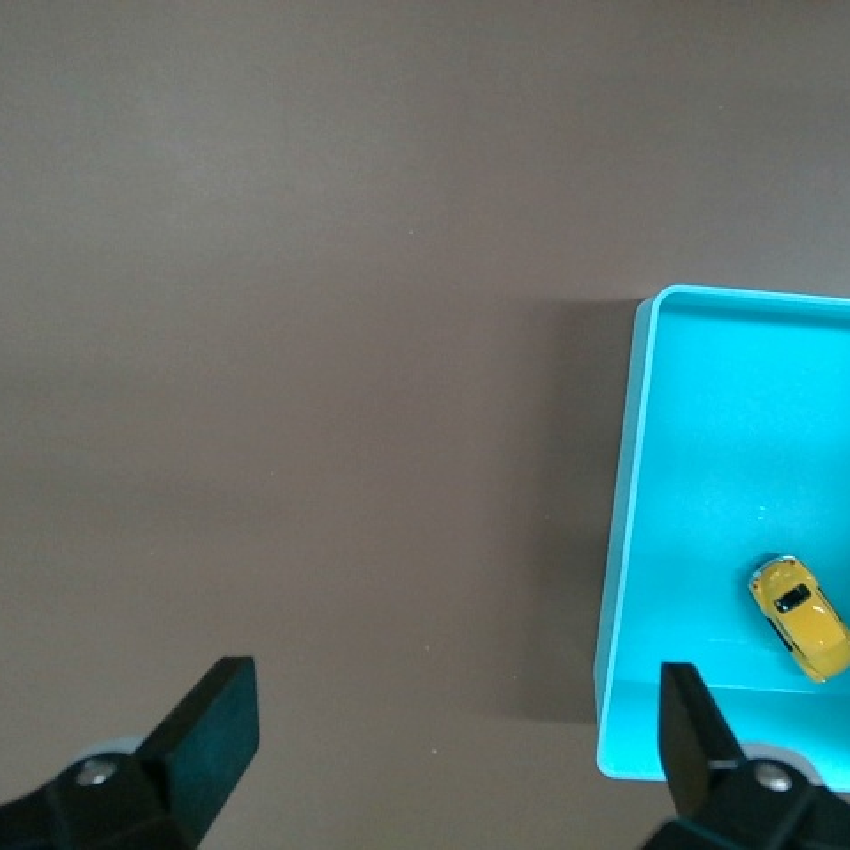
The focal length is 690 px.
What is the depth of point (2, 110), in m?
0.455
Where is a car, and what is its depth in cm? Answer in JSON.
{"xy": [826, 647], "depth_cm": 49.5}
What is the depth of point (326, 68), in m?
0.449
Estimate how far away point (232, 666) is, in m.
0.142
